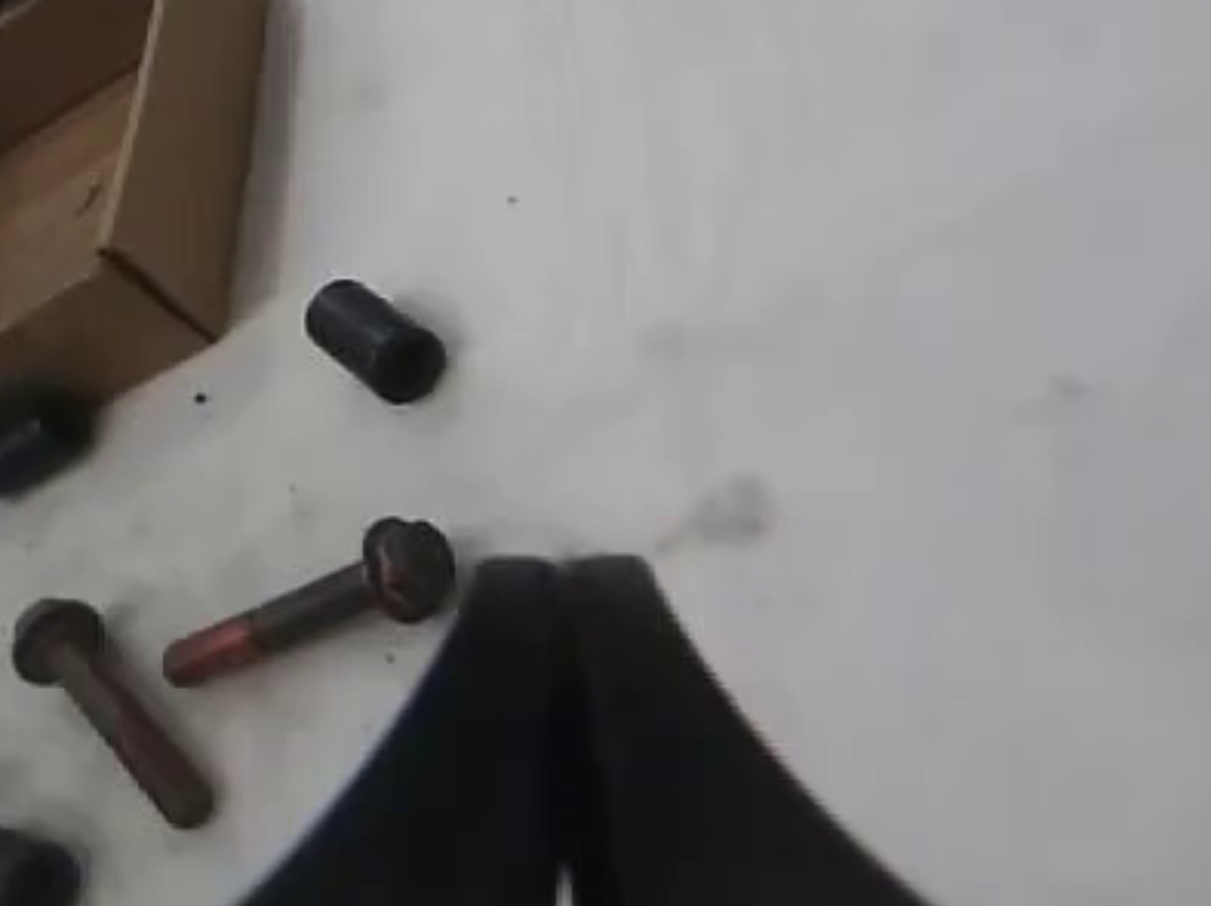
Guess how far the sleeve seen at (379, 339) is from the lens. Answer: 31.8 centimeters
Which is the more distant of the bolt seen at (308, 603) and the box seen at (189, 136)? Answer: the box
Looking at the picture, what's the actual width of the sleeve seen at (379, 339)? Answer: 1.7 centimeters
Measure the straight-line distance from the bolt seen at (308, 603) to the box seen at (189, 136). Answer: 14.7 centimeters
